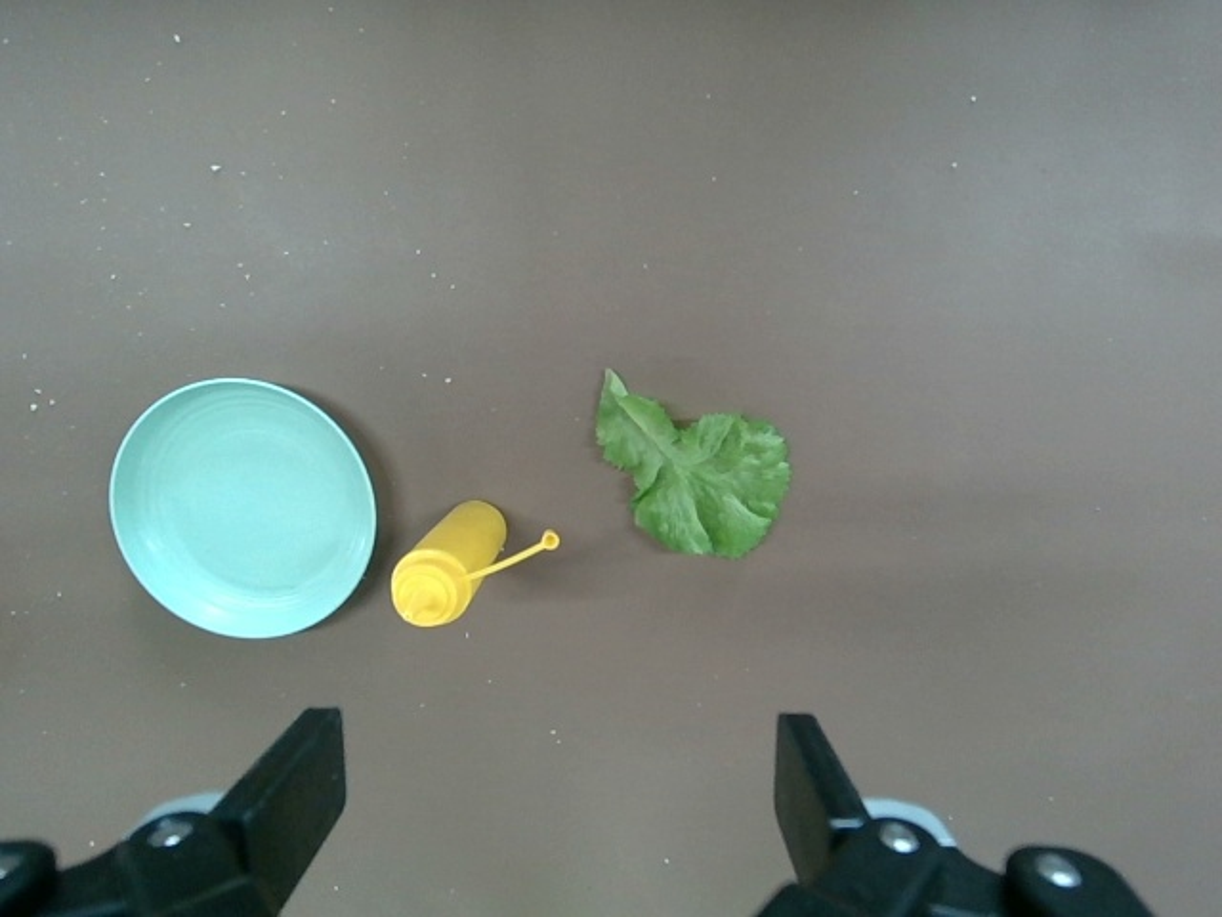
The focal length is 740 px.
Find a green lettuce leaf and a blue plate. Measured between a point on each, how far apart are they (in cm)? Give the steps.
Green lettuce leaf: pixel (711, 478), depth ≈ 55.7 cm
Blue plate: pixel (243, 514), depth ≈ 56.7 cm
Offset across the image ≈ 36.0 cm
Depth offset = 56.7 - 55.7 = 1.0 cm
Straight-line distance = √(offset across the image² + depth offset²) = √(36.0² + 1.0²) = 36.0 cm
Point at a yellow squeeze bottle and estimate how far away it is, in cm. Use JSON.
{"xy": [440, 574], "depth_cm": 42.3}
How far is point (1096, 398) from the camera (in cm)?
55.5
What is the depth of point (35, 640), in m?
0.590
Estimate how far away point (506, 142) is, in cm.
52.6
